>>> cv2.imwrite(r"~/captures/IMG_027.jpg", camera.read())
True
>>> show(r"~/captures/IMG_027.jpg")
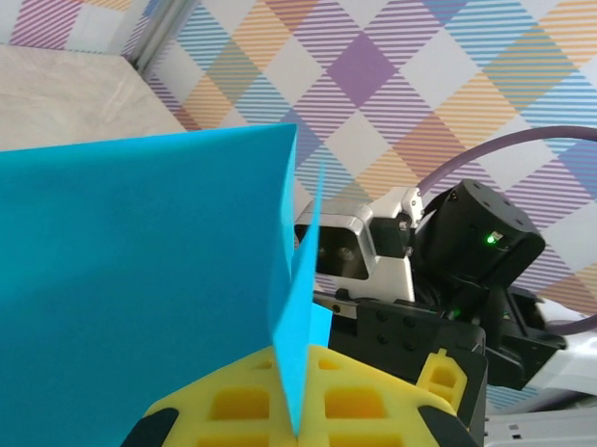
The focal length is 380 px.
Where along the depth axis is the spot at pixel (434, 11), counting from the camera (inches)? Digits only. 22.9
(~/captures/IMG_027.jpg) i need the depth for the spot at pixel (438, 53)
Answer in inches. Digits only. 23.5
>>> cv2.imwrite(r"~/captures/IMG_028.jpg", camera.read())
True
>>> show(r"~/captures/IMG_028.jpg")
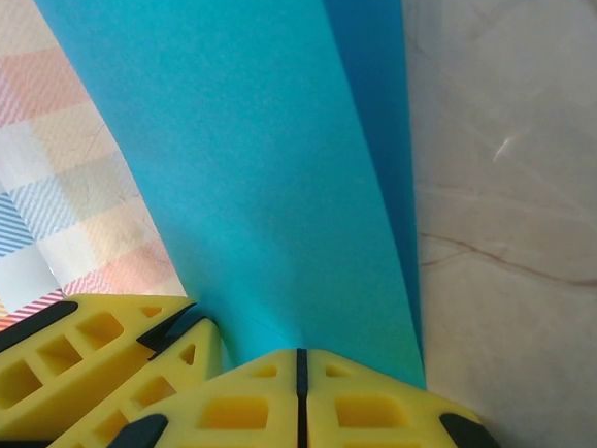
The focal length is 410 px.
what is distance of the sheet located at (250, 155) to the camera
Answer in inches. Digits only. 2.9
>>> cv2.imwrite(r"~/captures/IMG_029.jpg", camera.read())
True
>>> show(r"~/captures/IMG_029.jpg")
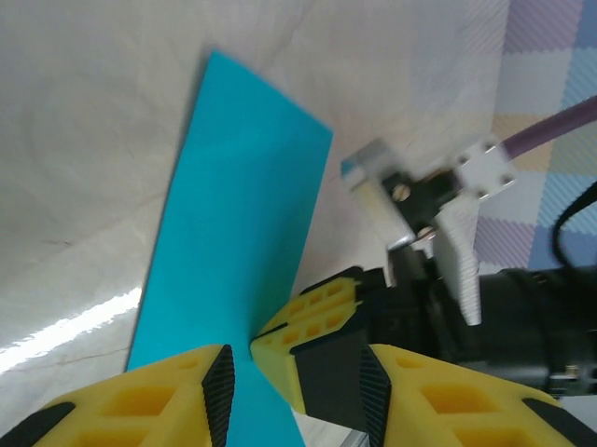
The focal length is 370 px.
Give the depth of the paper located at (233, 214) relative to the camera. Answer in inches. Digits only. 6.5
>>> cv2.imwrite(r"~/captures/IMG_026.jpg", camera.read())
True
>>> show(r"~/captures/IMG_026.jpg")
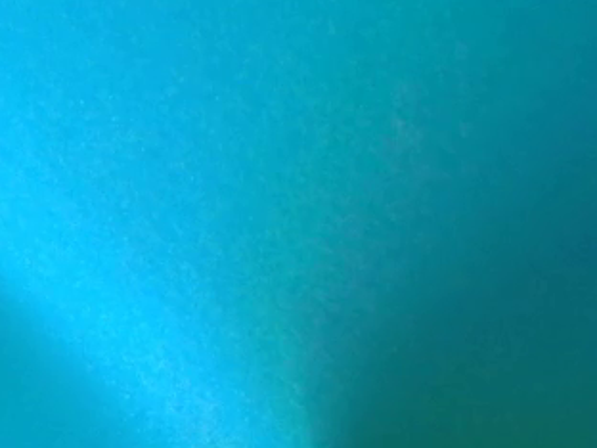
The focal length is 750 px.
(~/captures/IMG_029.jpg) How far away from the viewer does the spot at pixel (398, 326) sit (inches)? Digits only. 6.0
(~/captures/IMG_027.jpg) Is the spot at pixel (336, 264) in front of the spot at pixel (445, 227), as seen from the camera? Yes.
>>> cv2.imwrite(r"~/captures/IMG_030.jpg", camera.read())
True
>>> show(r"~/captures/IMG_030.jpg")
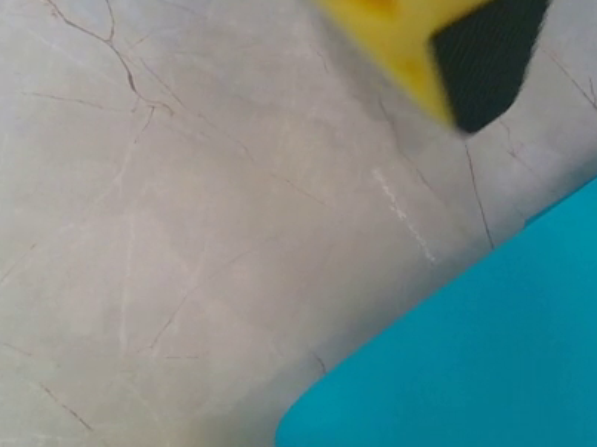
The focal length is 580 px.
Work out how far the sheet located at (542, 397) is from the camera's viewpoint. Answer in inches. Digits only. 4.9
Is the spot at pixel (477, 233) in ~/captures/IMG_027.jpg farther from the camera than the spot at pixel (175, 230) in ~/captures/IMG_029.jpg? Yes.
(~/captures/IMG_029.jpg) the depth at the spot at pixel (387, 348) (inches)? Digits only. 3.3
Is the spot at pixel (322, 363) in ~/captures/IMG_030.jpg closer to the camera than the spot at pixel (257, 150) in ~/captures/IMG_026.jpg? No.
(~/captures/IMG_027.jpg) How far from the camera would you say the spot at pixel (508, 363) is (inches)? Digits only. 10.6
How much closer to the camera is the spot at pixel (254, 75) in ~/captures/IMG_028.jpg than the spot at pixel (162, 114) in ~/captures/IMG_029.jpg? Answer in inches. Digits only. 2.6
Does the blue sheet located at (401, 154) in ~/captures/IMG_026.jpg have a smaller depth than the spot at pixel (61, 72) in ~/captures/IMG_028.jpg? Yes.
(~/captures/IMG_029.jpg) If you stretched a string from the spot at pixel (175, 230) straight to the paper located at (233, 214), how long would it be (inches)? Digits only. 1.2
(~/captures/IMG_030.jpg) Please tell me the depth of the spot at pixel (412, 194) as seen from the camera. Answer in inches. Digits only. 5.3
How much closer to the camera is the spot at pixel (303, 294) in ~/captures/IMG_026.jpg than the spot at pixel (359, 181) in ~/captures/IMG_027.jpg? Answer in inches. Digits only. 24.8
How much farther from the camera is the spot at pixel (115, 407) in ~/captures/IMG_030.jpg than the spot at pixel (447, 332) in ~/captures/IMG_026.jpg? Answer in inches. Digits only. 1.6
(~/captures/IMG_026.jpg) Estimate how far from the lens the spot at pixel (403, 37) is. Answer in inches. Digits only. 2.2
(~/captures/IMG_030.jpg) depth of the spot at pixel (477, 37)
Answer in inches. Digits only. 3.2
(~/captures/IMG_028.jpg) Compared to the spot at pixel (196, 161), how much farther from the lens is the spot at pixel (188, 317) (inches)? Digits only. 1.7
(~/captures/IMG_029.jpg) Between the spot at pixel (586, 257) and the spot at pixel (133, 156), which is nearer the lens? spot at pixel (133, 156)
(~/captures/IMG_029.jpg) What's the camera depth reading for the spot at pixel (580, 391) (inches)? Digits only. 5.9
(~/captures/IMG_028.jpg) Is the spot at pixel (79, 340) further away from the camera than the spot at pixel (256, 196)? Yes.
